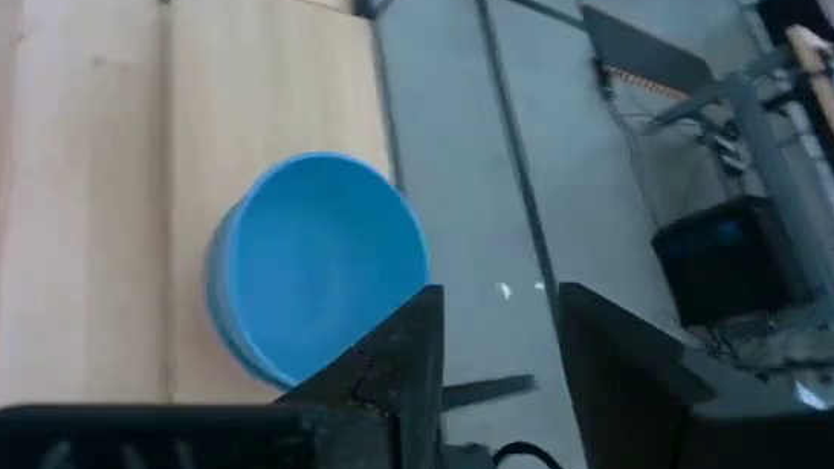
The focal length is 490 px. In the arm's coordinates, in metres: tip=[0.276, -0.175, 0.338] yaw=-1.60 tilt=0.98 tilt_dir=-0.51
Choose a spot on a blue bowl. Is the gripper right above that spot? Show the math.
Blue bowl: pixel (320, 271)
Going straight down, the gripper lands at: (202, 418)
Gap right in the picture ≈ 0.047 m
Gap up in the picture ≈ 0.100 m
Picture right, in the arm's axes = (cos(yaw), sin(yaw)) = (cos(-1.60), sin(-1.60)) = (-0.029, -1.000)
Picture up, in the arm's axes = (-sin(yaw), cos(yaw)) = (1.000, -0.029)
Move = gap right × picture right + gap up × picture up = 0.047 × (-0.029, -1.000) + 0.100 × (1.000, -0.029) = (0.099, -0.050) m
Goal = tip + move = (0.276, -0.175) + (0.099, -0.050) = (0.375, -0.225) m
Length of the move = √(0.099² + (-0.050)²) = 0.111 m
Lined up (within 0.02 m)? 0.111 ≥ 0.02, so no
